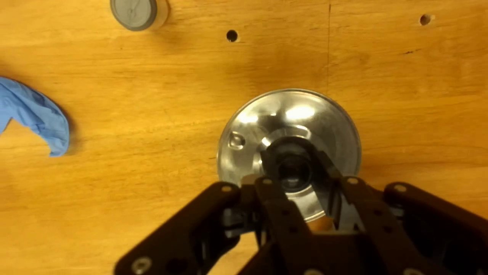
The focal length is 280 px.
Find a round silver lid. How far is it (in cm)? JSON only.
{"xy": [288, 112], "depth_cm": 17.1}
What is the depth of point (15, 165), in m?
0.265
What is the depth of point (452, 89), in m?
0.250
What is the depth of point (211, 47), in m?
0.231
